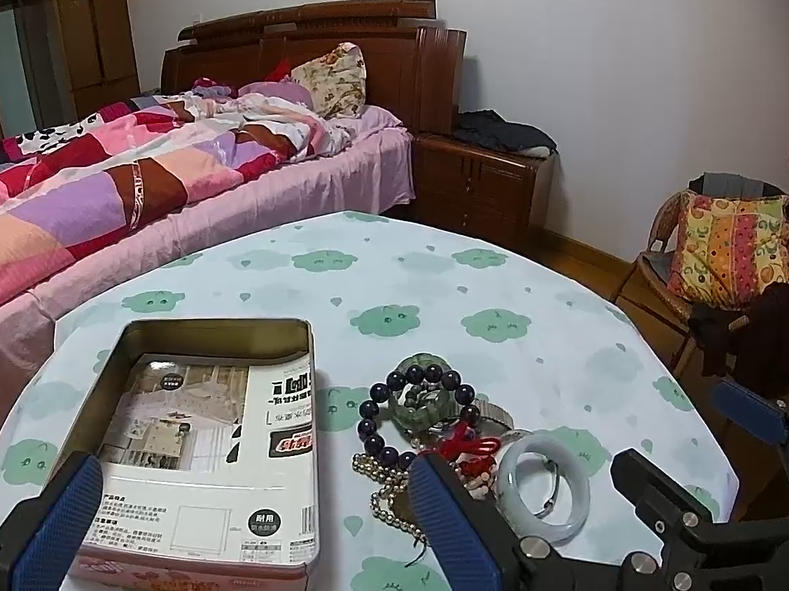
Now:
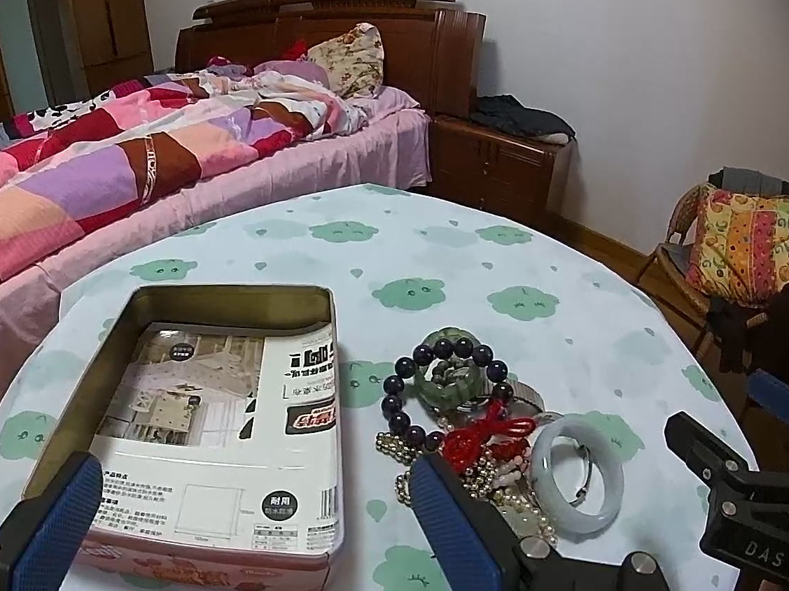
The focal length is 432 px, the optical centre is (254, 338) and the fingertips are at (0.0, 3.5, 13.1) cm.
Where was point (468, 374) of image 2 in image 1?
[438, 397]
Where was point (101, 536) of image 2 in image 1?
[103, 553]
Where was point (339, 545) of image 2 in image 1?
[315, 556]
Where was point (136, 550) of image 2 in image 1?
[136, 565]
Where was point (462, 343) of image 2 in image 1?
[432, 370]
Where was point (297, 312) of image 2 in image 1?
[278, 342]
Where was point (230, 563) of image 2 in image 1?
[220, 574]
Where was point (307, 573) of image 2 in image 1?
[289, 582]
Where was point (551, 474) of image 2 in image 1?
[516, 489]
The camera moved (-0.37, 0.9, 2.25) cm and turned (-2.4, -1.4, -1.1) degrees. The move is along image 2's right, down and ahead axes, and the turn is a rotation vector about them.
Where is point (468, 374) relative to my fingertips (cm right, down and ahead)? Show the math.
Same point in image 1: (438, 397)
Lens distortion: too large to triangulate
Depth ≈ 23.9 cm
Right of the camera ≈ 13.0 cm
Down from the camera ≈ 2.2 cm
From the fingertips = (right, down, depth) − fingertips = (13.0, 2.2, 23.9) − (0.0, 3.5, 13.1) = (13.0, -1.3, 10.8) cm
Would closing now pinch that exact spot? no
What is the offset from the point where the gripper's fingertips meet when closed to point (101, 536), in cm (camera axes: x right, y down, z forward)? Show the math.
Same point in image 1: (103, 553)
Lens distortion: too large to triangulate
Depth ≈ 16.3 cm
Right of the camera ≈ -6.5 cm
Down from the camera ≈ 8.5 cm
From the fingertips = (right, down, depth) − fingertips = (-6.5, 8.5, 16.3) − (0.0, 3.5, 13.1) = (-6.5, 5.0, 3.2) cm
Would closing now pinch that exact spot? no
